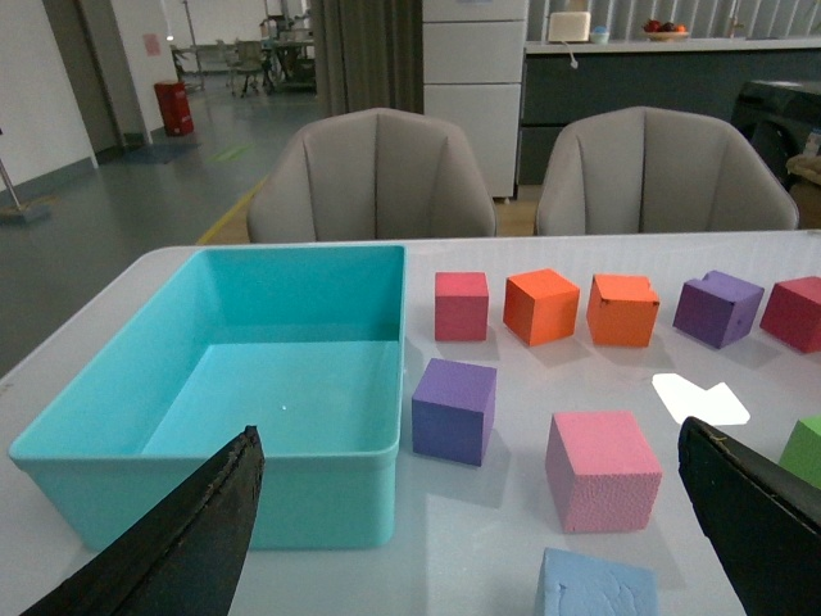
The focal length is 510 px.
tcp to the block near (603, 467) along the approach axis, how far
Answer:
approx. 16.5 cm
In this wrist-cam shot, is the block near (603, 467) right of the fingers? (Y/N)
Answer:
Y
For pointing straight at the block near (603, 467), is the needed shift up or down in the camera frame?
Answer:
down
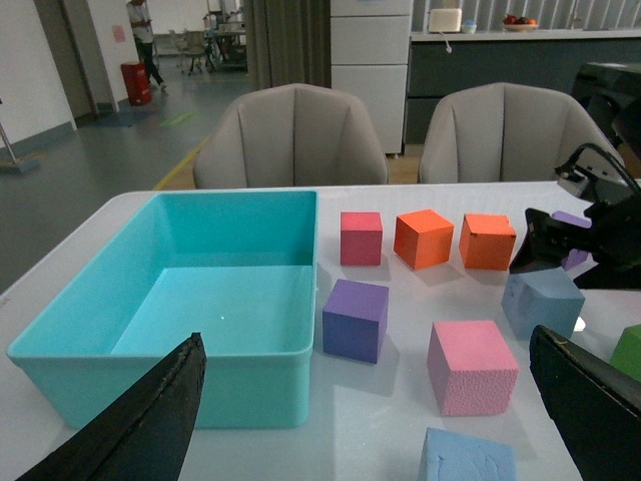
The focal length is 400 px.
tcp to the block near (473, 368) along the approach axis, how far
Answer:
approx. 16.1 cm
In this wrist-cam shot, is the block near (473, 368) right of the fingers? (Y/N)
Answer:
Y
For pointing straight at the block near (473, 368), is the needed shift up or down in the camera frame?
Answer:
down
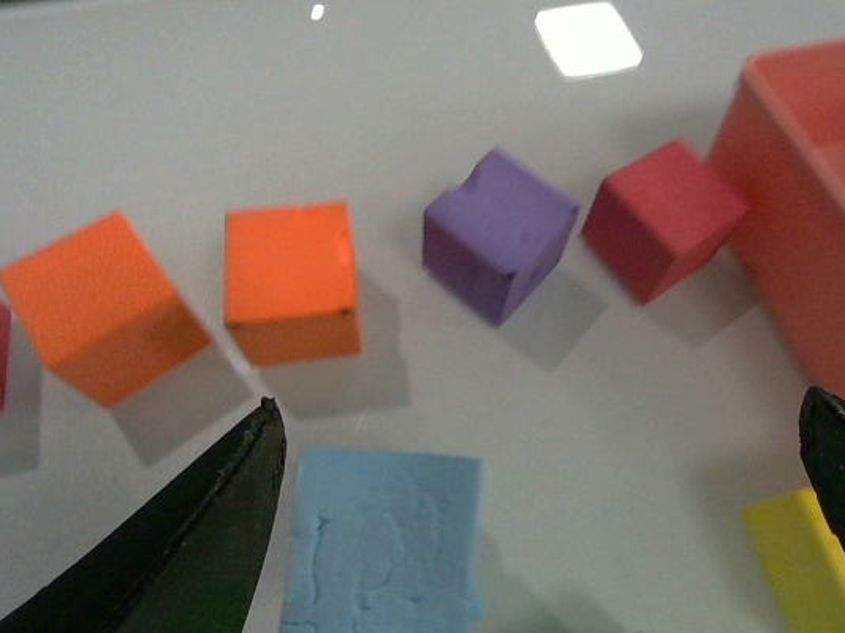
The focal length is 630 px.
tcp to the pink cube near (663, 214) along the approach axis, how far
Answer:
approx. 22.4 cm
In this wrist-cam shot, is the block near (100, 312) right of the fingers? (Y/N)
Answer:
N
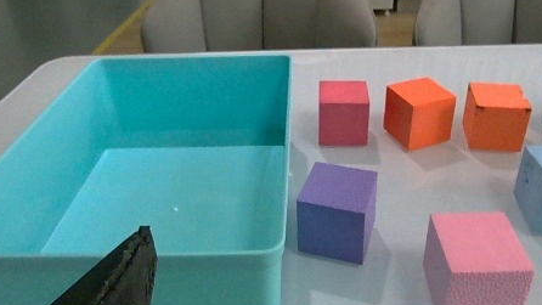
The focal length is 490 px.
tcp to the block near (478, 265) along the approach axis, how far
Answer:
approx. 16.6 cm
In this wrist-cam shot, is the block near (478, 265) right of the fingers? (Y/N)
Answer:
Y
